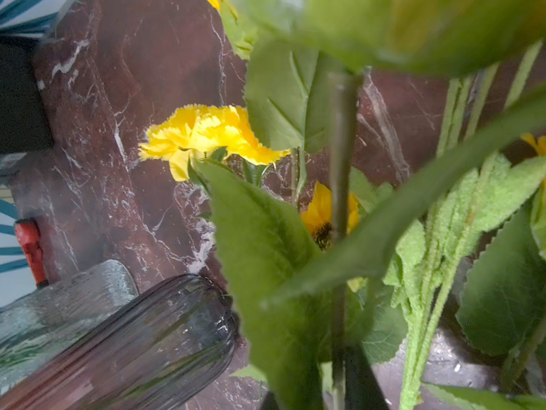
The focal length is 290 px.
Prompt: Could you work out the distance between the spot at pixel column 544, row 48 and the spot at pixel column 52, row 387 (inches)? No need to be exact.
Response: 13 inches

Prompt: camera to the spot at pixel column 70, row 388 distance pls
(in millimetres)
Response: 221 millimetres

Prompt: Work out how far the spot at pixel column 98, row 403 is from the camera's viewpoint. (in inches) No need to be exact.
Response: 9 inches

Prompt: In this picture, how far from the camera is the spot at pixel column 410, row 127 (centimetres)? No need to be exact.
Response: 16 centimetres

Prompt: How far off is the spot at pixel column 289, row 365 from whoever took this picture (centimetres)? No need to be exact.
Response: 7 centimetres

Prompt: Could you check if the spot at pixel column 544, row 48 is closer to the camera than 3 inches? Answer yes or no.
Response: no

